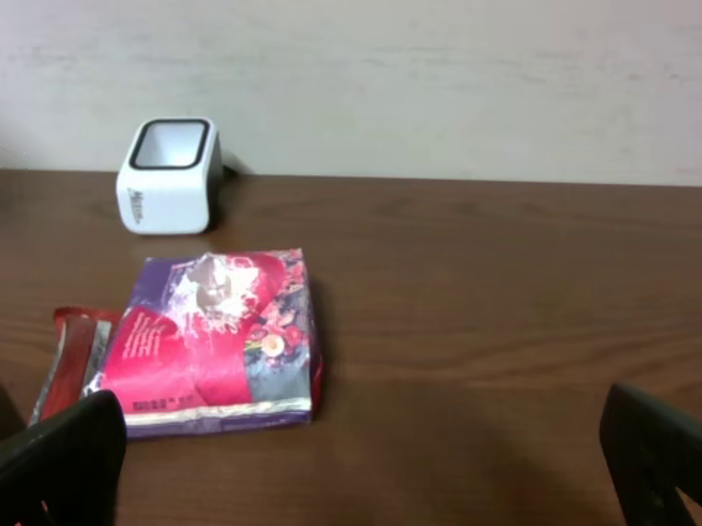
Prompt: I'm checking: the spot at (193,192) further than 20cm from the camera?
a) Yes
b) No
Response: a)

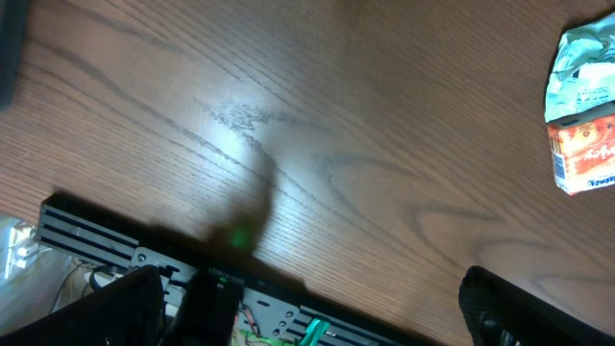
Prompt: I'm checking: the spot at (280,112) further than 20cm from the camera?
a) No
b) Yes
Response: b)

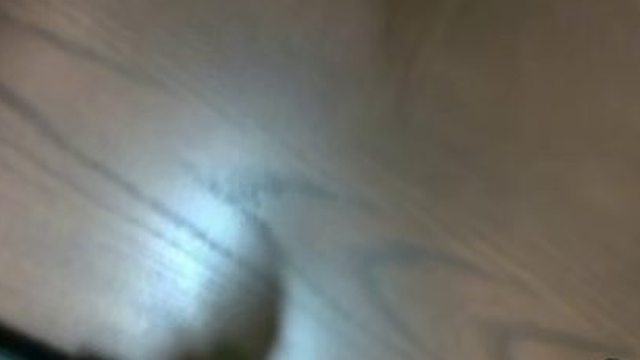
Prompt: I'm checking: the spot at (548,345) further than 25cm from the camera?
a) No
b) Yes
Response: b)

